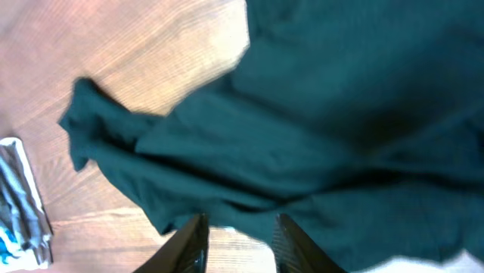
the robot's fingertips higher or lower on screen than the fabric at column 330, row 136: lower
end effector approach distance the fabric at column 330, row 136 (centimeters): 12.9
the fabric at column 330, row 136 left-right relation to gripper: right
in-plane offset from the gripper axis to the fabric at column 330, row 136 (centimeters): right 8.0 / down 2.1
